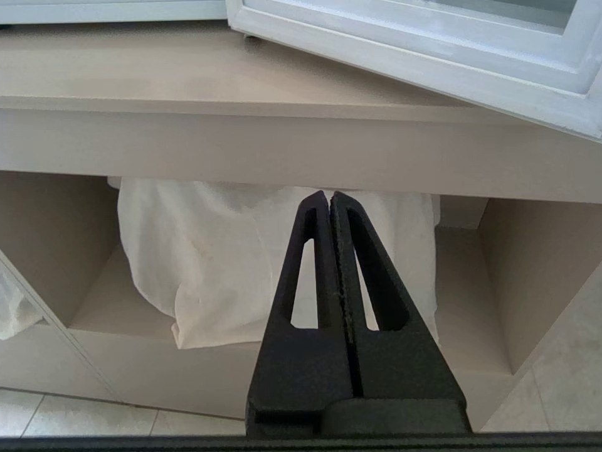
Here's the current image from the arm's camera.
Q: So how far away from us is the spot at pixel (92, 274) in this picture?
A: Approximately 85.1 centimeters.
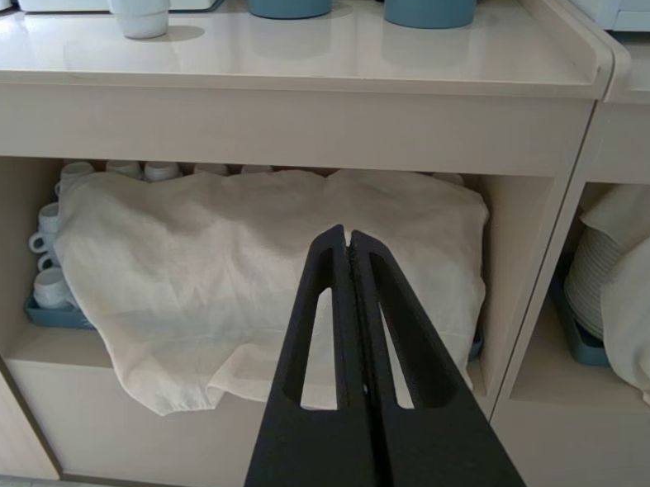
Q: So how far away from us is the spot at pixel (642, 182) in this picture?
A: Approximately 62.0 centimeters.
